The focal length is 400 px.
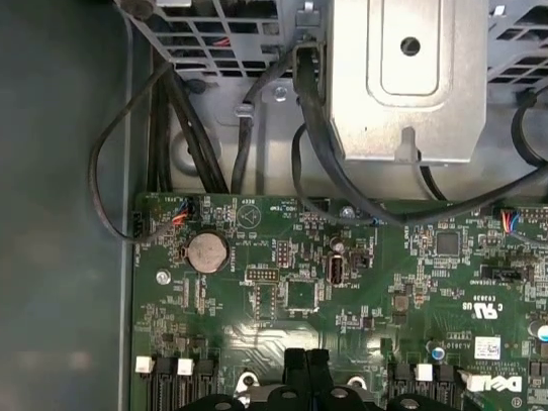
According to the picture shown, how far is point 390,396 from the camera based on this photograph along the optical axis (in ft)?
0.650

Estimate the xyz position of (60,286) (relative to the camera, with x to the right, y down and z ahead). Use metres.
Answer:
(-0.080, 0.030, 0.151)

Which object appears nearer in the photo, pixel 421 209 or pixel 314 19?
pixel 314 19

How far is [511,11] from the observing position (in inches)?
5.24

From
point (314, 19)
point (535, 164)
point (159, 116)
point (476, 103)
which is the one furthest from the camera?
point (159, 116)

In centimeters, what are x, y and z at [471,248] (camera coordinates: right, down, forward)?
(10.1, 2.2, 20.2)

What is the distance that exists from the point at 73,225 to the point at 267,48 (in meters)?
0.109

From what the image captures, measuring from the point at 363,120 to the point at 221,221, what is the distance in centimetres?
10.7

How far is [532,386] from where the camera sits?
0.653ft

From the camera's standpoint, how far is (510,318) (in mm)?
200

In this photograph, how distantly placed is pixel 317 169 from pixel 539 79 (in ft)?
0.391

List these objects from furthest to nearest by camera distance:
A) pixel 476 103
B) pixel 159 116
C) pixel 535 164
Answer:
1. pixel 159 116
2. pixel 535 164
3. pixel 476 103

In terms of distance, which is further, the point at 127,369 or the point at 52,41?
the point at 127,369

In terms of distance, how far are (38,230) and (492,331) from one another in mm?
210

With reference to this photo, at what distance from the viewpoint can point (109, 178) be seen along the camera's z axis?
18.8 centimetres

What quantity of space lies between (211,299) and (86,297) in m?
0.061

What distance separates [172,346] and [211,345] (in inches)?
0.82

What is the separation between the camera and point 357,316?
0.204 m

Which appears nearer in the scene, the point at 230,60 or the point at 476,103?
the point at 476,103

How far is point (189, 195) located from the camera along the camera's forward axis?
210 millimetres

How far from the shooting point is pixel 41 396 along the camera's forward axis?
0.142 metres

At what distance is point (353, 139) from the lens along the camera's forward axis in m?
0.124

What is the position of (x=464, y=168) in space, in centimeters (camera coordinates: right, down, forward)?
(10.4, -2.0, 21.5)
